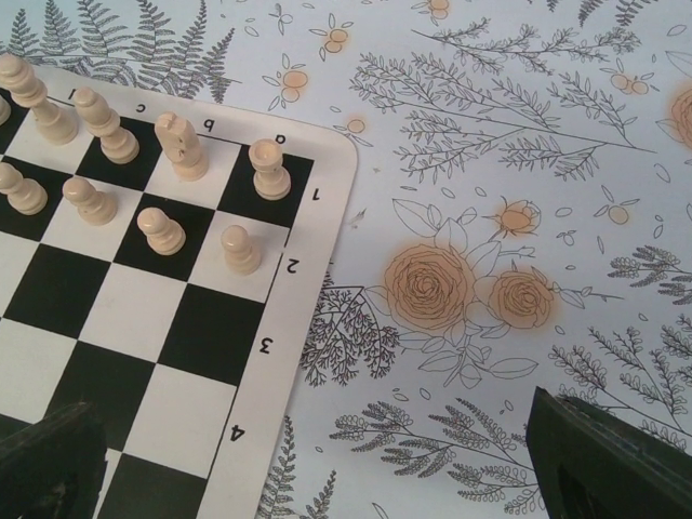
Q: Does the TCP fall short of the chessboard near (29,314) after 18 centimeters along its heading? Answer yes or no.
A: No
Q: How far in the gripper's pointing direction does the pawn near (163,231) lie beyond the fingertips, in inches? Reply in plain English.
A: For the fingertips to be even with the pawn near (163,231), the arm must advance 4.3 inches.
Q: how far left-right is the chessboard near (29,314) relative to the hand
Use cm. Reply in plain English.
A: The left-right offset of the chessboard near (29,314) with respect to the end effector is 13.2 centimeters left.
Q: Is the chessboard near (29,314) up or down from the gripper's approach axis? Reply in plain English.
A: For pointing at the chessboard near (29,314), the required vertical shift in the end effector's frame is down.
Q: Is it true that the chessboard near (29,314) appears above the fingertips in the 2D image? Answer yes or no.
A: Yes.
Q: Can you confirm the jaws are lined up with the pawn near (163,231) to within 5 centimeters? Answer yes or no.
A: No
